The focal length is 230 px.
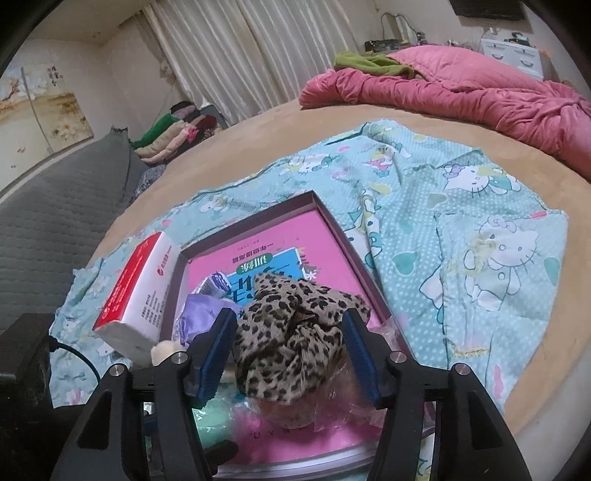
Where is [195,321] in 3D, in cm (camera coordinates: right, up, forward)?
(-6.9, -5.0, 15.1)

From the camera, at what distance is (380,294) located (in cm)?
16.1

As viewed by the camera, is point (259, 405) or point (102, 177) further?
point (102, 177)

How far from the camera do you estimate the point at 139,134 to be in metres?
2.04

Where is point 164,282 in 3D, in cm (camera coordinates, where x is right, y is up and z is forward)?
(-16.9, -3.9, 27.1)

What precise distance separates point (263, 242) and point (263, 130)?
2.624 feet

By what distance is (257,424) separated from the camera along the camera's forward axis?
14.4 cm

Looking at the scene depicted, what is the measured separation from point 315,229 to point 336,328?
7.17 inches

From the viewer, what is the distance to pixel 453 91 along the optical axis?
14.32 inches

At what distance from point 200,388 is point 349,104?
992 millimetres

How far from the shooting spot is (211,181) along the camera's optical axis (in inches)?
24.77

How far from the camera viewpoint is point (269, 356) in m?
0.11

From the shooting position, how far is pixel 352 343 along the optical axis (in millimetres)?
91

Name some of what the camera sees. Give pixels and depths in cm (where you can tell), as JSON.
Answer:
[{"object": "leopard-print scrunchie", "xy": [292, 340], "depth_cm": 11.3}, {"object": "teal cartoon-cat cloth", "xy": [461, 229], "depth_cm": 19.3}, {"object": "pink quilt", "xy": [461, 93]}]

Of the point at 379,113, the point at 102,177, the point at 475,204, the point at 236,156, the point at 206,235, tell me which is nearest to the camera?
the point at 475,204

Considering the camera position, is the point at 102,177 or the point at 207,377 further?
the point at 102,177

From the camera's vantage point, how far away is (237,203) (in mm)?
443

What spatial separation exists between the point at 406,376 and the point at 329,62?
3.19 meters
